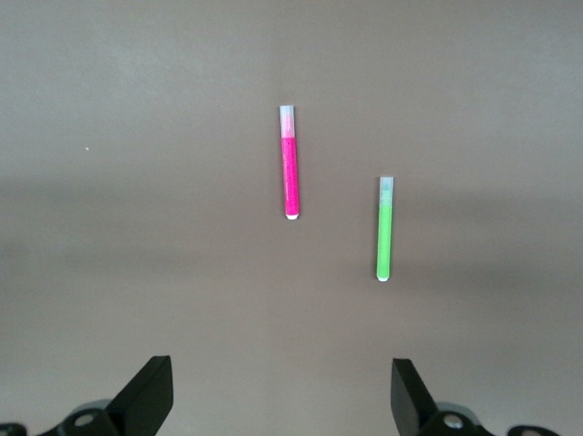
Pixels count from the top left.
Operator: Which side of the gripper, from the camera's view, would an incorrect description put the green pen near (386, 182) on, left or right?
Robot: Left.
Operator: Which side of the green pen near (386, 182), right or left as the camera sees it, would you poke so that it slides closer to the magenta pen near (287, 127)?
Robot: Right.
